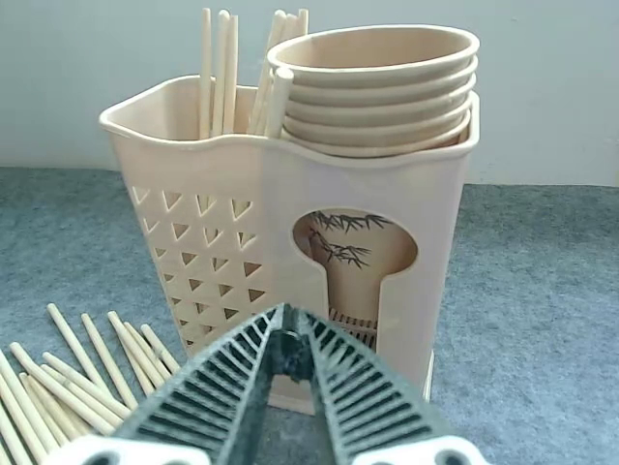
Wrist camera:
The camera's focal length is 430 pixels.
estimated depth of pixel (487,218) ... 39.9 cm.
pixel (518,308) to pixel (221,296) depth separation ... 9.2 cm.
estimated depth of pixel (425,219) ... 15.4 cm.
